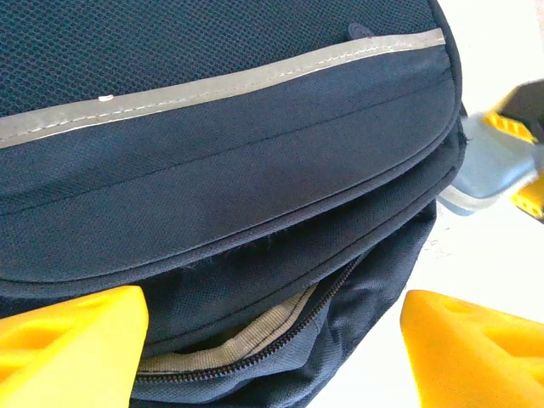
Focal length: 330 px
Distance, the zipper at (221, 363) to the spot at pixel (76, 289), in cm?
5.0 cm

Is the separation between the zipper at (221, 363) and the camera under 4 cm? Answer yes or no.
no

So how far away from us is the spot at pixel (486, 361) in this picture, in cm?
5.9 cm

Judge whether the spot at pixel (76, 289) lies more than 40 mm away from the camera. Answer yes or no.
yes

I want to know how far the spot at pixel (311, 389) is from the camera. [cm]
12.9 cm

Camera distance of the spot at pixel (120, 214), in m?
0.105 m

